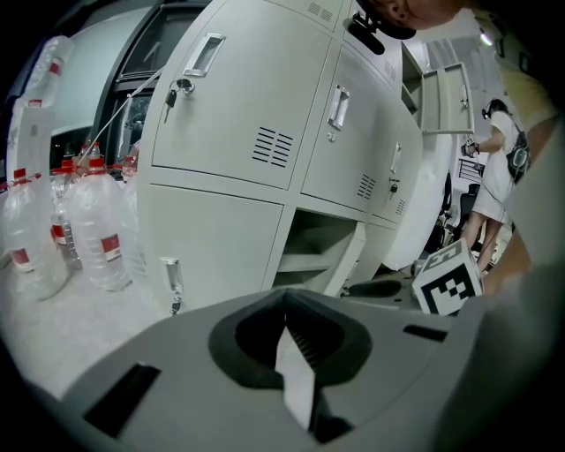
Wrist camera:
In camera coordinates, the spot at pixel (286, 162) has a depth of 24.2 cm.
For the spot at pixel (382, 180) versus the spot at pixel (391, 220), the deeper object is the spot at pixel (391, 220).
The 3D distance between the spot at pixel (391, 220) and the spot at pixel (199, 305) comes to 73.8 cm.
The distance from the camera to the spot at pixel (359, 278) exceeds that to the spot at pixel (382, 168) by 20.3 cm.
Along the camera's viewing axis, the spot at pixel (199, 305) is 29.8 cm out.
The z-distance from the camera to the spot at pixel (290, 163) is 24.5 cm.
